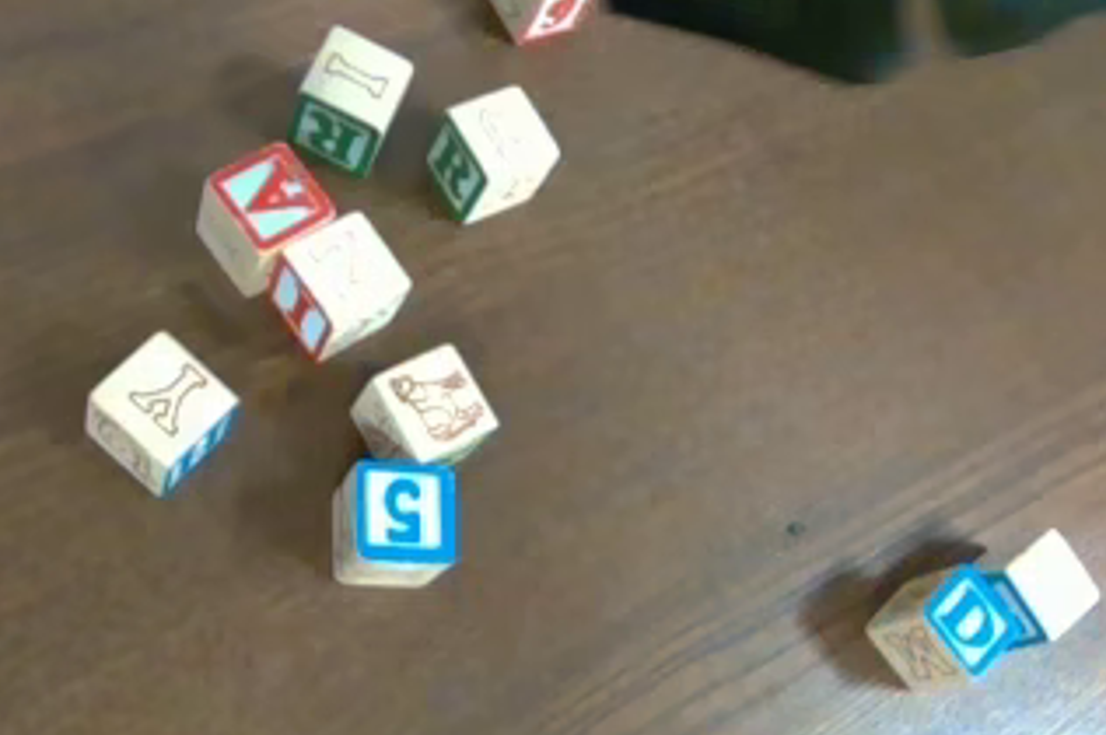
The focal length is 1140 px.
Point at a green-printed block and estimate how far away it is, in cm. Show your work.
Pixel: (330, 131)
Edges: (295, 118), (373, 157)
Span in the image = √((373 − 295)² + (157 − 118)²) = 87 px
Actual span ≈ 2.9 cm
Depth = focal length × actual span / span in the image = 1140 × 2.9 / 87 = 38.0 cm
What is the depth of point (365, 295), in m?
0.347
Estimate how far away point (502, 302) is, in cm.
39.7
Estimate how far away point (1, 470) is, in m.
0.332
